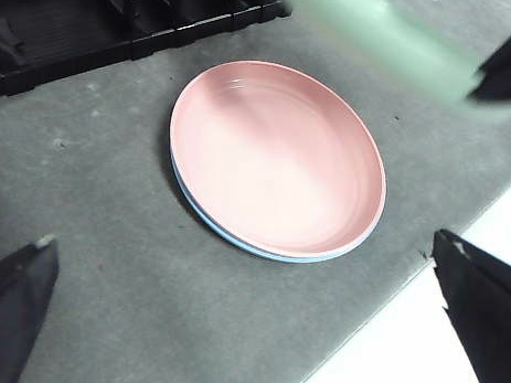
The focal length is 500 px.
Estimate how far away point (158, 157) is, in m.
0.437
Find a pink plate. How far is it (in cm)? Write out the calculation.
Location: (278, 160)
Opposite edges: (195, 78), (360, 242)
Size in pixels = √((360 - 195)² + (242 - 78)²) = 233 px
Physical size ≈ 20.1 cm
Depth = focal length × physical size / size in pixels = 500 × 20.1 / 233 = 43.1 cm
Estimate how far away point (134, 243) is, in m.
0.384
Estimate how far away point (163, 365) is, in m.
0.339
